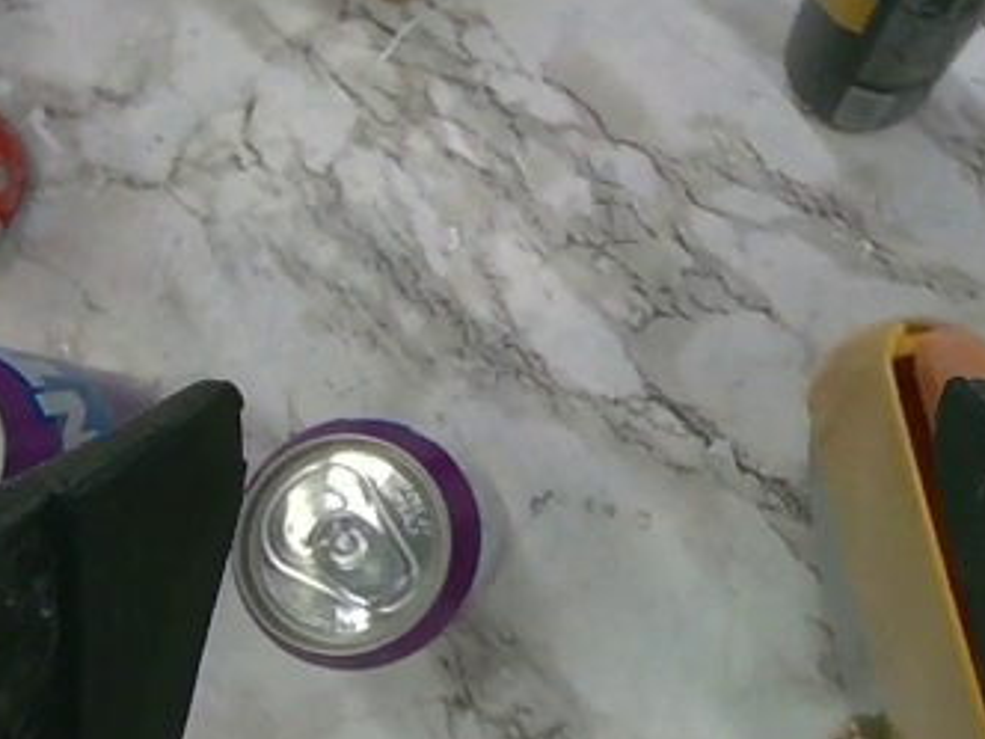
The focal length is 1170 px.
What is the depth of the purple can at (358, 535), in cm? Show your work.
True span: about 6.1 cm
Edge pixels: (358, 422), (358, 669)
Span in the image = 669 - 422 = 247 px
Depth = focal length * true span / span in the image = 1170 * 6.1 / 247 = 28.9 cm
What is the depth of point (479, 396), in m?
0.41
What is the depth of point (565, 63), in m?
0.44
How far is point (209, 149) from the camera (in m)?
0.43
